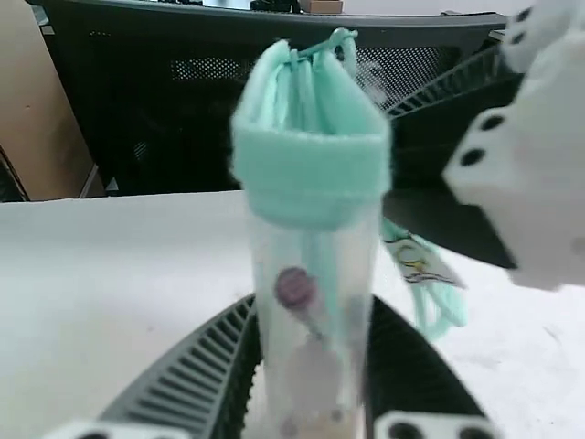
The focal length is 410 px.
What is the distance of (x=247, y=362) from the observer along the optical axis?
0.370ft

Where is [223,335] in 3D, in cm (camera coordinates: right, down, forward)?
(-1.9, 3.2, 11.4)

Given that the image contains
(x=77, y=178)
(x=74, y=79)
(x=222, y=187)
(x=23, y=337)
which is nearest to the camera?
(x=23, y=337)

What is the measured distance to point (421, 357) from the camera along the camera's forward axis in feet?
0.33

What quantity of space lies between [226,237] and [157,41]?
19.5 centimetres

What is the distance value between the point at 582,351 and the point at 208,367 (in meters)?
0.32

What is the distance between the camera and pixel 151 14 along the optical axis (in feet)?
1.20

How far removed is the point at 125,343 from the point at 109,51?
28.1cm

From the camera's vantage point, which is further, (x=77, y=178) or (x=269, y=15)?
(x=77, y=178)

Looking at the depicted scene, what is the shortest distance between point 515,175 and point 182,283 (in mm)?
309

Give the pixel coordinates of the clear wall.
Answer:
(294, 288)

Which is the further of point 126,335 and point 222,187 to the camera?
point 222,187

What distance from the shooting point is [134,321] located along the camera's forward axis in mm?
314

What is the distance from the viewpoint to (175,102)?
0.47 metres

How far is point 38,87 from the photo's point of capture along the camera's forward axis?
111.9cm

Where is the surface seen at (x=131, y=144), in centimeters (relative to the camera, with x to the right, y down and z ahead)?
(-20.7, -9.6, 52.8)

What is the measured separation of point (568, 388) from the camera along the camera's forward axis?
279 mm

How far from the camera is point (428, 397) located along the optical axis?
0.09m
